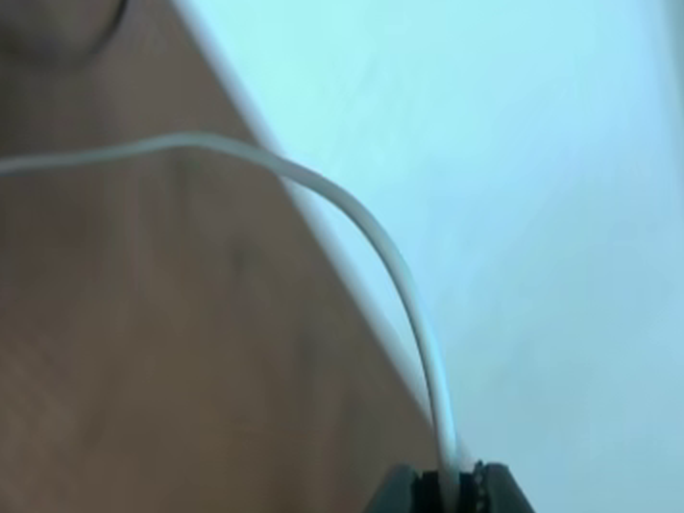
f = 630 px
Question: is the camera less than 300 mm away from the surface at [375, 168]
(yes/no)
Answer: No

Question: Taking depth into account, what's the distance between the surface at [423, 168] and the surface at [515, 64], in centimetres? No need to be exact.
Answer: 12 cm

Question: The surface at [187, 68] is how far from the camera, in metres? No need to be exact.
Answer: 0.54 m

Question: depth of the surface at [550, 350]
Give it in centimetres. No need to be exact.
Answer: 62 cm

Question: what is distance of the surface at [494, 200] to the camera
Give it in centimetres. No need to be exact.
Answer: 54 cm

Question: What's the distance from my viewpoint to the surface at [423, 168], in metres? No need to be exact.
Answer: 0.54 m

